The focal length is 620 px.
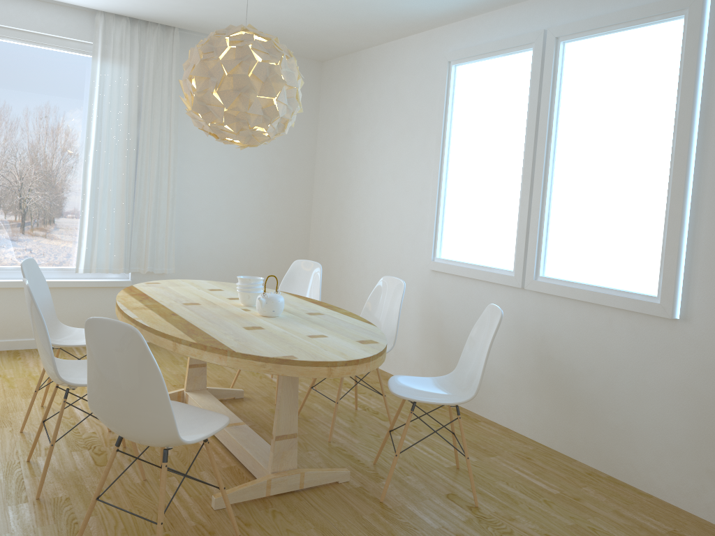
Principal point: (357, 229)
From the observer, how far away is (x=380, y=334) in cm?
295

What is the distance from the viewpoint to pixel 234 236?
5736mm

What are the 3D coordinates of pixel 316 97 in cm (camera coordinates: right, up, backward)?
(-40, 130, -608)

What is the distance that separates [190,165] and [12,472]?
313 cm

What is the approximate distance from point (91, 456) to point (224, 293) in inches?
45.7

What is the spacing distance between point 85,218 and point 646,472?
14.1 feet

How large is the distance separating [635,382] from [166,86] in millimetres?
4185

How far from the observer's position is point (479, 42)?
14.0 feet

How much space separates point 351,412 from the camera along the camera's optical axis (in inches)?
157

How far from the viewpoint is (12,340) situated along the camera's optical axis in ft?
15.7

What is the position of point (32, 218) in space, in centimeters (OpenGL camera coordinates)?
(-258, 8, -490)

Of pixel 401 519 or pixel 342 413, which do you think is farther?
pixel 342 413

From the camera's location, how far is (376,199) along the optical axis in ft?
17.1

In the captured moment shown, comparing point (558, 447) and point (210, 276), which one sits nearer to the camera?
point (558, 447)

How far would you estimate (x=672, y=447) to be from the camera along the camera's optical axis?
9.89ft

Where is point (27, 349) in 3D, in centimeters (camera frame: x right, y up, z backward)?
(-259, -95, -486)

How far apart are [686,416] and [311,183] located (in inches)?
157

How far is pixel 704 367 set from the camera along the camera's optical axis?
290cm

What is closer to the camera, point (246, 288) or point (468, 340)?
point (468, 340)

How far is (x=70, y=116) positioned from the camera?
4.99 meters

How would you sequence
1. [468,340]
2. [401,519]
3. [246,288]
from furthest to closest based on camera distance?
[246,288]
[468,340]
[401,519]

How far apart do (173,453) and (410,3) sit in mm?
3116

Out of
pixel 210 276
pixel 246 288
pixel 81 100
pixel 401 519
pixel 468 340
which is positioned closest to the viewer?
pixel 401 519
